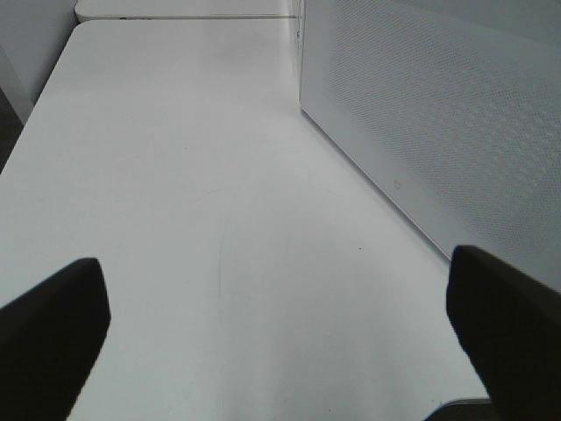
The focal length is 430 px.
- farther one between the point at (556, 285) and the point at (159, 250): The point at (159, 250)
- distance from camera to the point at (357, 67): 41 cm
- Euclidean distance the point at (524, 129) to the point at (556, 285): 12 cm
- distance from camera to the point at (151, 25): 69 cm
